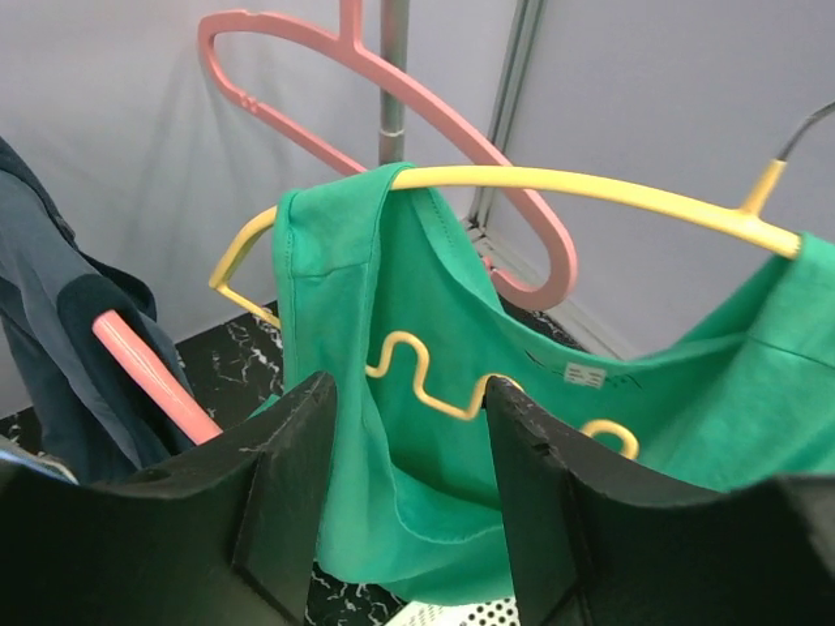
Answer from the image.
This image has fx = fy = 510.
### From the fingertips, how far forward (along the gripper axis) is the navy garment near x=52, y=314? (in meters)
~0.052 m

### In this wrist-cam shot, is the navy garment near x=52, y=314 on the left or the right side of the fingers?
Left

